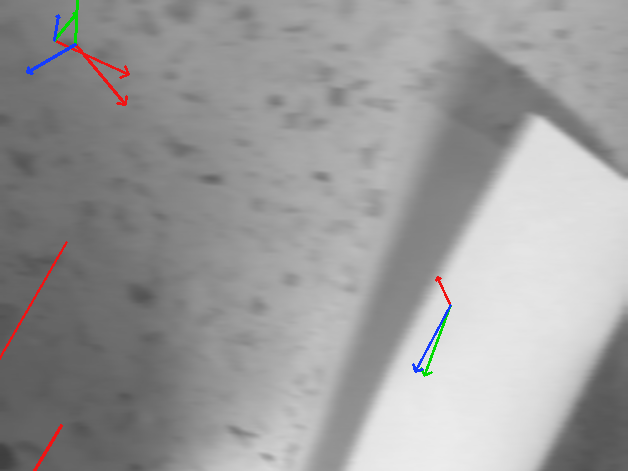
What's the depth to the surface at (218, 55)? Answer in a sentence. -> The surface at (218, 55) lies at roughly 0.084 meters from the camera.
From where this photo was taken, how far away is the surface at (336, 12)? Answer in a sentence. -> The distance from the camera to the surface at (336, 12) comes out to 0.097 meters.
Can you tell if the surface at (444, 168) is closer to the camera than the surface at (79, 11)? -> no
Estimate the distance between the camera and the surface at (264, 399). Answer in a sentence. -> The z-distance from the camera to the surface at (264, 399) is 0.108 meters.
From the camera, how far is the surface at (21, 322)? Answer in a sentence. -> The distance from the camera to the surface at (21, 322) comes out to 0.074 meters.
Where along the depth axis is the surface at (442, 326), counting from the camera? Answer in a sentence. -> The camera sees the surface at (442, 326) at a depth of 0.127 meters.
